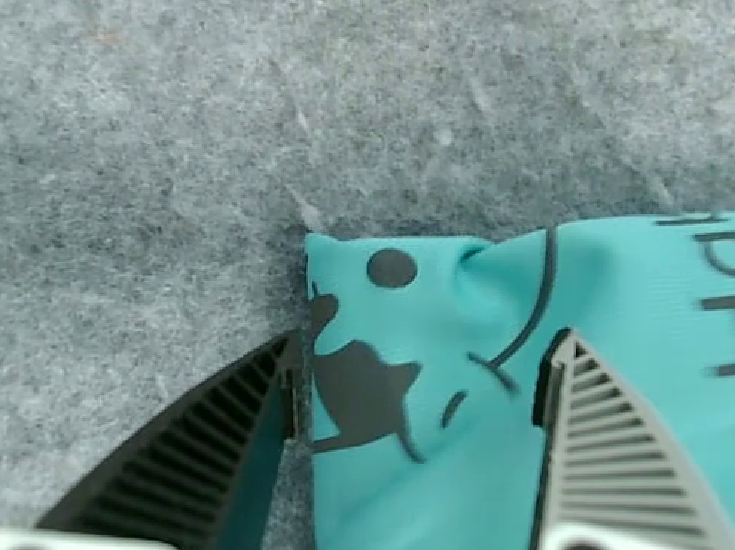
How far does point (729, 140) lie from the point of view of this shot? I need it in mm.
188
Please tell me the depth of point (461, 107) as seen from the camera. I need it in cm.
16.5
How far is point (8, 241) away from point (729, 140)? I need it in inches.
7.3
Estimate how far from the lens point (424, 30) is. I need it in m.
0.160
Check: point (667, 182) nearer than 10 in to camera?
yes
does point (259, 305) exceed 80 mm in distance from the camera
yes
